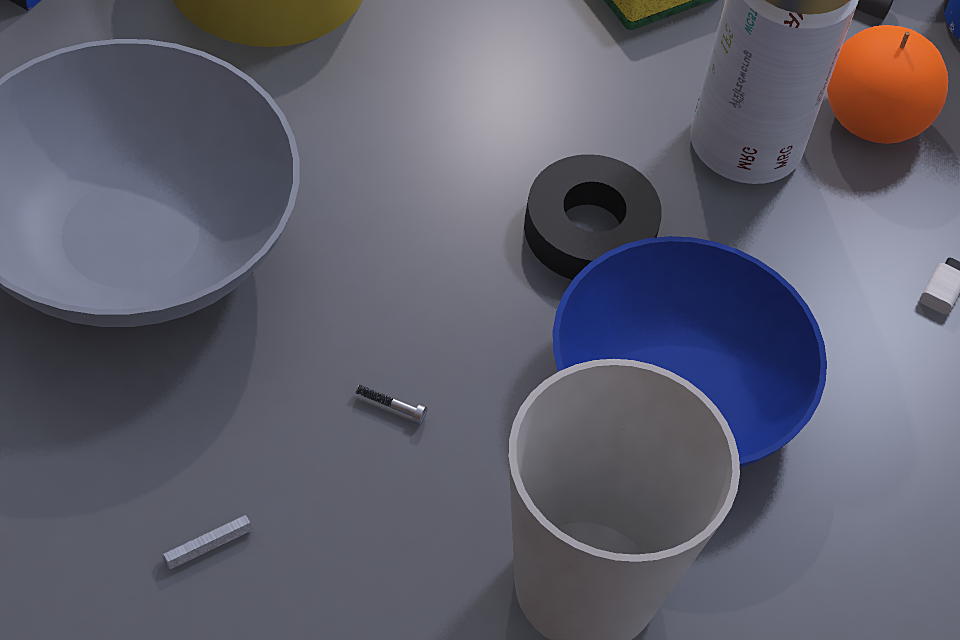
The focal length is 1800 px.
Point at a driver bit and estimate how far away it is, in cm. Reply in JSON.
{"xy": [207, 542], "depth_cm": 79.2}
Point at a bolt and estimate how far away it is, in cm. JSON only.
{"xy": [394, 403], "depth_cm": 84.0}
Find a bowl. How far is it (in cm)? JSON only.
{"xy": [702, 332], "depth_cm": 88.1}
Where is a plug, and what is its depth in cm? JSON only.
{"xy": [942, 287], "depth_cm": 90.2}
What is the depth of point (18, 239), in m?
0.870
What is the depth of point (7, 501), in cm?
80.3
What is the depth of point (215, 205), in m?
0.898
